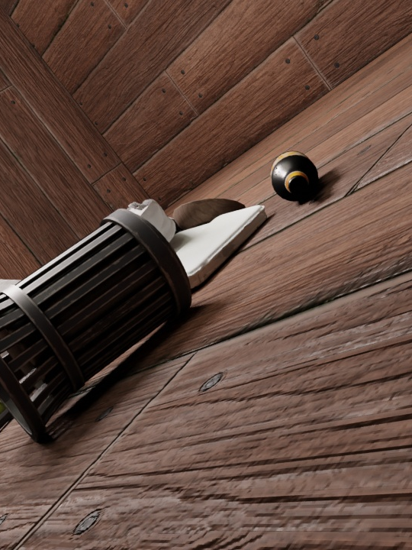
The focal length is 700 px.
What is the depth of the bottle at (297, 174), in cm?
90.6
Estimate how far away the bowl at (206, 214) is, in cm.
110.8
